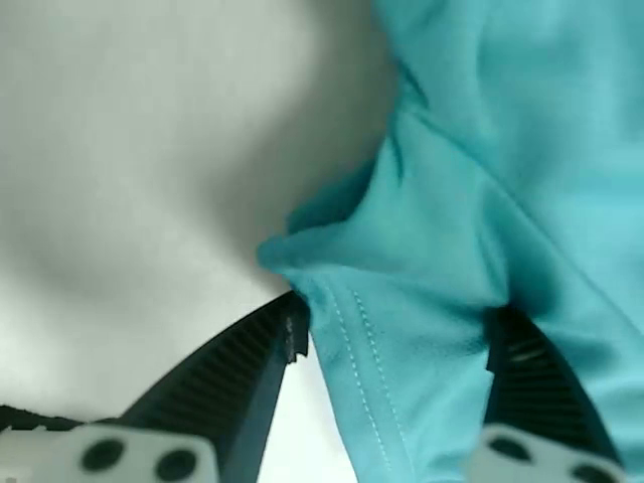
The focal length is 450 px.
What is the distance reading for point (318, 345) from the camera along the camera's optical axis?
0.12 metres

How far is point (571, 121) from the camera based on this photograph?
9.2 cm

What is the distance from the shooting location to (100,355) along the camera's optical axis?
134 mm

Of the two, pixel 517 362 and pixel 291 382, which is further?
pixel 291 382

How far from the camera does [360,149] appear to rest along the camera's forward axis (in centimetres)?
9.0

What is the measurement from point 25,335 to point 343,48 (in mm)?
123

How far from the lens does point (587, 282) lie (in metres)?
0.11

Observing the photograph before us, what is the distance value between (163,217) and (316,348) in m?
0.05

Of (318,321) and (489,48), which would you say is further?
(318,321)

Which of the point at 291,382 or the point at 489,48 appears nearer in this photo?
the point at 489,48

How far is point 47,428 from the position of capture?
0.15m

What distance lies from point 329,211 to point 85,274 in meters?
0.07

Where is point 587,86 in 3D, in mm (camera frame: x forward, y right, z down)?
(89, 50, -31)

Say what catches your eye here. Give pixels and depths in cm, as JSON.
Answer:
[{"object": "teal shirt", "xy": [403, 292], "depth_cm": 11.6}]

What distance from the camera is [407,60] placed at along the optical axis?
85mm

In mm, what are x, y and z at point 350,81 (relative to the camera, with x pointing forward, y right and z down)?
(82, 3, -29)

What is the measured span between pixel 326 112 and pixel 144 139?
0.126 feet

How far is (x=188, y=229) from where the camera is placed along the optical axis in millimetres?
104
